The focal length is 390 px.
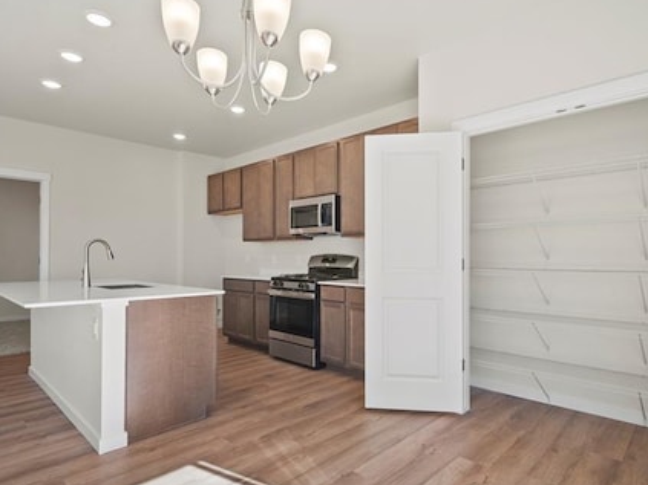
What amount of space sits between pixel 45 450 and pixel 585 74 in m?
3.90

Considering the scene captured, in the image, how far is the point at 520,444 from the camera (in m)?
2.26

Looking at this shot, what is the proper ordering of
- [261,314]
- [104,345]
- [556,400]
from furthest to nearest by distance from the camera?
1. [261,314]
2. [556,400]
3. [104,345]

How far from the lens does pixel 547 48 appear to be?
2463mm

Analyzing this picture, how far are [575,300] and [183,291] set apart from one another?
2884 mm

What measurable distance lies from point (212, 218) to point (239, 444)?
4601mm

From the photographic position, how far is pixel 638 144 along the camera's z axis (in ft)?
8.42

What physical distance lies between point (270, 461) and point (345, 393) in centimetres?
118

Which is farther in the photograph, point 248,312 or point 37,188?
point 37,188

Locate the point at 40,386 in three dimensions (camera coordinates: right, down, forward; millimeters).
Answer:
(-2429, 1259, 3597)

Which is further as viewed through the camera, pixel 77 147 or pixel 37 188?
pixel 37 188

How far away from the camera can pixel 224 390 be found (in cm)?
337

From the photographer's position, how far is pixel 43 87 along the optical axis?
158 inches

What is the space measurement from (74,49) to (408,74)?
8.74ft

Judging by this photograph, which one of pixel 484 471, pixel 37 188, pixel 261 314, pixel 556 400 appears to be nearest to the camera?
pixel 484 471

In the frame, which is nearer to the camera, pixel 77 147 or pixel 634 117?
pixel 634 117

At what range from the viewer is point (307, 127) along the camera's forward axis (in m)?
5.06

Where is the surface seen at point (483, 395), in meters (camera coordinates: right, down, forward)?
(1.33, 1.27, 3.12)

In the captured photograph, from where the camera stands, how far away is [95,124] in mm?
5078

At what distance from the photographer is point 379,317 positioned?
294 cm

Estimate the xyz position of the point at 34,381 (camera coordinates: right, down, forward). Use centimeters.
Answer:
(-260, 127, 377)

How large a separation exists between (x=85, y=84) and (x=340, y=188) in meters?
2.57

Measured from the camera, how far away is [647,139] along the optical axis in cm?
252
